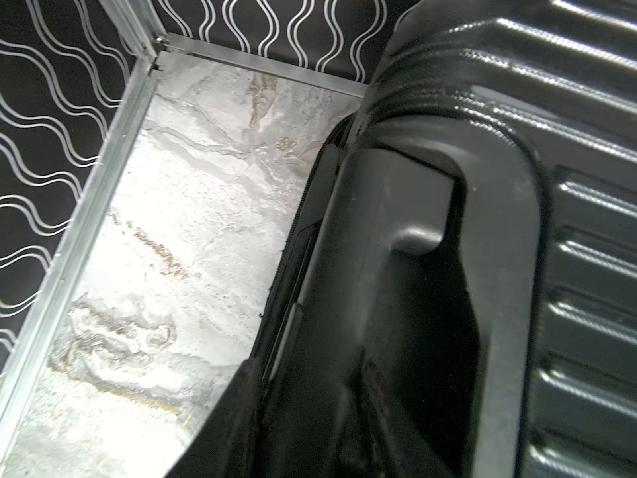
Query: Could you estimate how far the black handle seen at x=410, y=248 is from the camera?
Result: 9.0cm
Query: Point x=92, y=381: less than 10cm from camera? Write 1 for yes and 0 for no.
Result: 0
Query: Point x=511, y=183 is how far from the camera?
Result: 9.0cm
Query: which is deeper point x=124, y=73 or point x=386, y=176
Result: point x=124, y=73
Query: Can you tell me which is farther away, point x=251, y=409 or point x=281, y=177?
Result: point x=281, y=177
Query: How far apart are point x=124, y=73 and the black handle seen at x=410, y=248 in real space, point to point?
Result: 43.1cm
